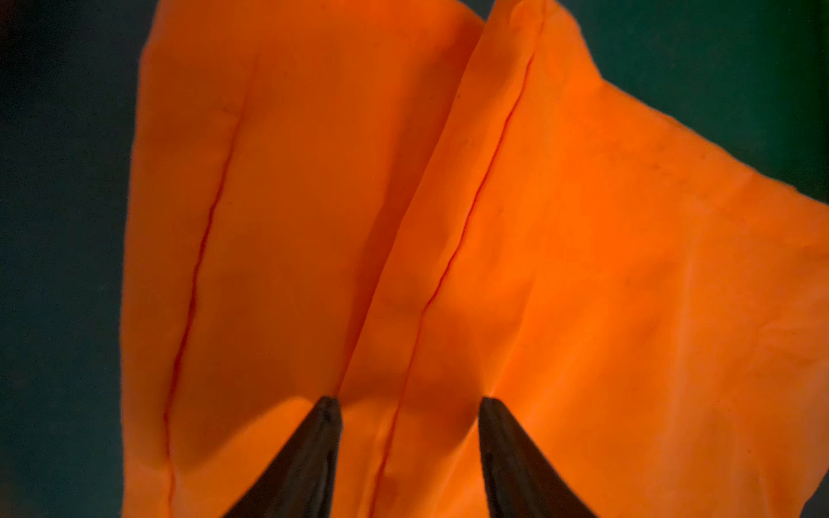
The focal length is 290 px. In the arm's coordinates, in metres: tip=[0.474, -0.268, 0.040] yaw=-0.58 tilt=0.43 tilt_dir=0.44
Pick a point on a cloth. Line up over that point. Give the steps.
Cloth: pixel (424, 225)
Where the gripper would land: (403, 394)
Gap right in the picture ≈ 0.008 m
Gap up in the picture ≈ 0.059 m
Picture right, in the arm's axes = (cos(yaw), sin(yaw)) = (cos(-0.58), sin(-0.58)) = (0.836, -0.548)
Picture up, in the arm's axes = (-sin(yaw), cos(yaw)) = (0.548, 0.836)
Move = gap right × picture right + gap up × picture up = 0.008 × (0.836, -0.548) + 0.059 × (0.548, 0.836) = (0.039, 0.045) m
Target = tip + move = (0.474, -0.268) + (0.039, 0.045) = (0.513, -0.223) m
Length of the move = √(0.039² + 0.045²) = 0.060 m
Lined up already (within 0.02 m)? 0.060 ≥ 0.02, so no
